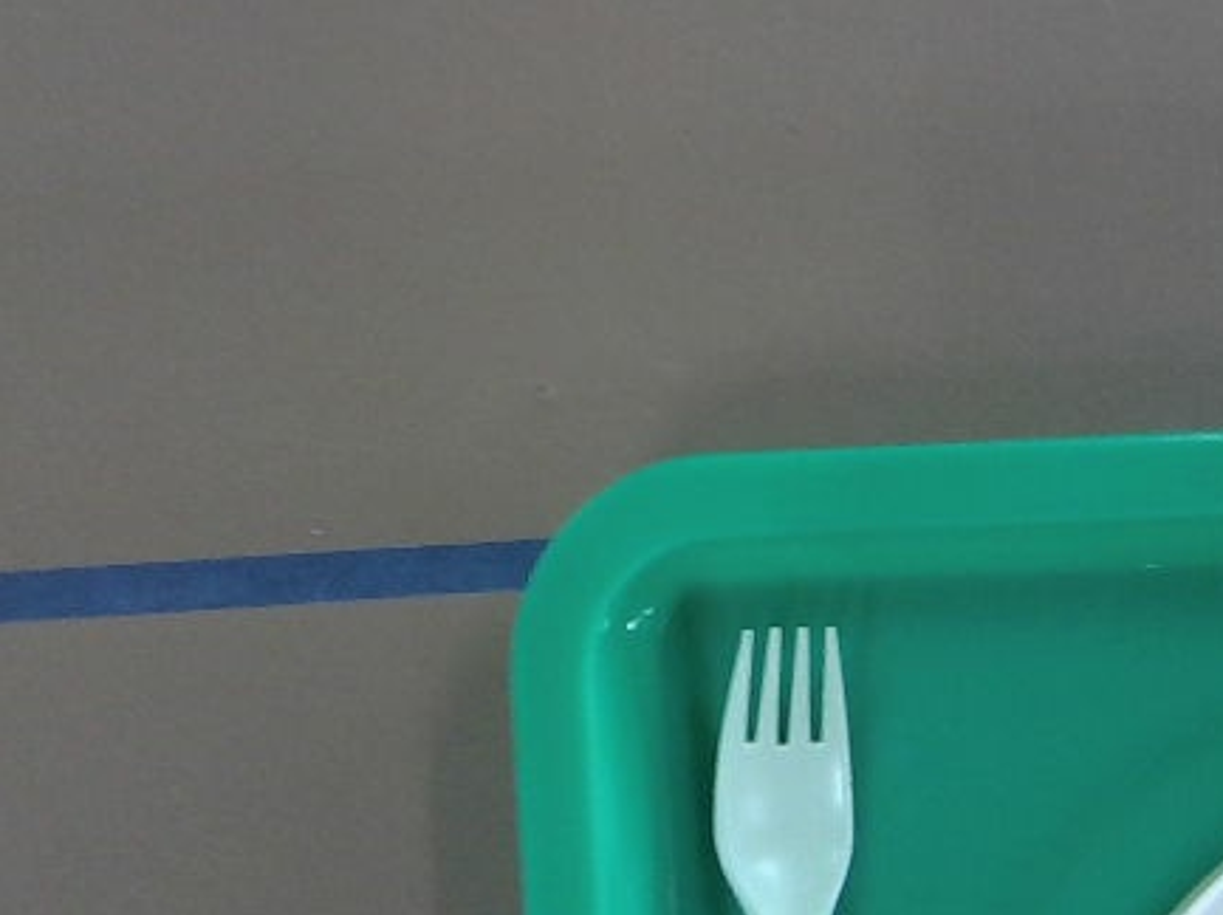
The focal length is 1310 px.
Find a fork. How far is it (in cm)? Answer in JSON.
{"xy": [780, 775], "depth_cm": 24.4}
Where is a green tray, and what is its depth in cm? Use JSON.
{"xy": [1125, 648], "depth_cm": 24.9}
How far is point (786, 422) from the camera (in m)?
0.257
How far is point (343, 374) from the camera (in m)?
0.260
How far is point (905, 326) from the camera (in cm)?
25.7
